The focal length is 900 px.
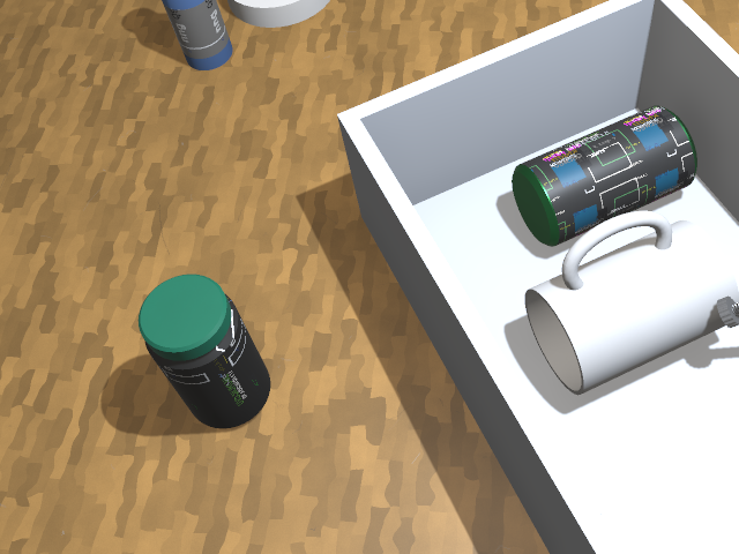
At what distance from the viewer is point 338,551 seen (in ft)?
1.908

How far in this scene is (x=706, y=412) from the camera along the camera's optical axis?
59.5 cm

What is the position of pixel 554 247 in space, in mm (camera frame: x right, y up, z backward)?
(141, 22, -683)

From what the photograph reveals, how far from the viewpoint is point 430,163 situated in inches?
27.21

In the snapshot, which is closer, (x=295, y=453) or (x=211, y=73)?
(x=295, y=453)

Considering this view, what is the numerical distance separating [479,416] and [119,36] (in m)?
0.550

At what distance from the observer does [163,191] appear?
773 mm

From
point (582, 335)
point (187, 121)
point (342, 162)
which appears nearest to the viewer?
point (582, 335)

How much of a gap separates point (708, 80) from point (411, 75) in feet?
0.886

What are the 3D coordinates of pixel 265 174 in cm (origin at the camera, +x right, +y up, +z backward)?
(-8.9, 8.7, -76.7)

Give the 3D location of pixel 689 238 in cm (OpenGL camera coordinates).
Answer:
(20.8, 2.5, -58.2)

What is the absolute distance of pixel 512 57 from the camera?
0.638 m

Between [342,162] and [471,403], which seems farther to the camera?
[342,162]

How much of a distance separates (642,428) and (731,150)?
0.693 feet

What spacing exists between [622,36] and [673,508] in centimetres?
34.2

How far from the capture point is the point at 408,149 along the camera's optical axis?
0.668 meters

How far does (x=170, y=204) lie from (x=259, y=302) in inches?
5.31

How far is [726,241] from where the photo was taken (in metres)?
0.665

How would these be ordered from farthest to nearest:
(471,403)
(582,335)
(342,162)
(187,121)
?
(187,121)
(342,162)
(471,403)
(582,335)

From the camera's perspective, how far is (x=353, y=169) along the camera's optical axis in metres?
0.660

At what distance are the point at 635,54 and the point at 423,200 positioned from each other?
19.8cm

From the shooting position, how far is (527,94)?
0.676m
